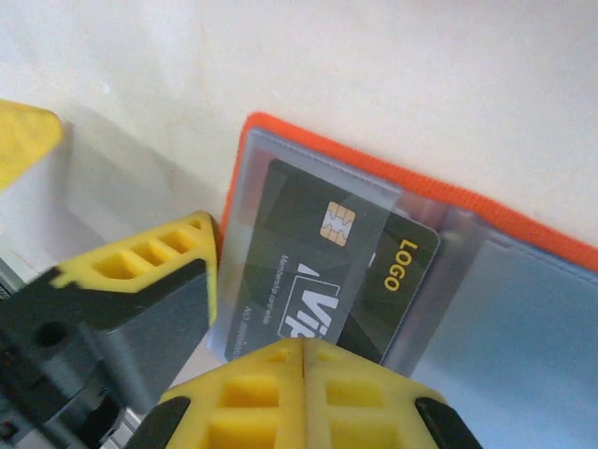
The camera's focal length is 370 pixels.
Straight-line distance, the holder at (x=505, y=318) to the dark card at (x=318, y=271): 52 millimetres.
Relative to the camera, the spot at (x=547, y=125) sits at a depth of 81 millimetres.
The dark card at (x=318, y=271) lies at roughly 115 millimetres from the camera.
